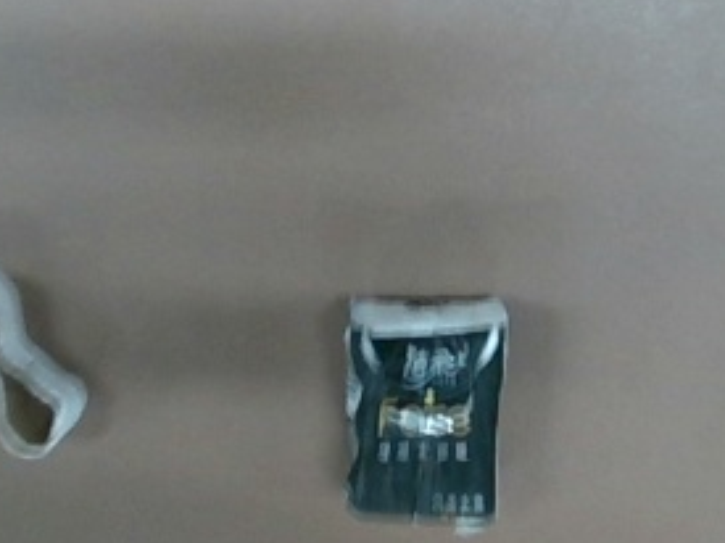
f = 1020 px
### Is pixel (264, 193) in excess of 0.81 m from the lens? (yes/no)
no

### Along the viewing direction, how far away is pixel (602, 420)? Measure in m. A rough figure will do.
It's 0.37 m away.

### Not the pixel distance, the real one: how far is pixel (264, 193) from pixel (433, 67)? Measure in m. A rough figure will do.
Around 0.07 m, point to point.

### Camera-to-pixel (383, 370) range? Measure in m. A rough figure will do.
Approximately 0.35 m.

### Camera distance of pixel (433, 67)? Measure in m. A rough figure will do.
Roughly 0.34 m.

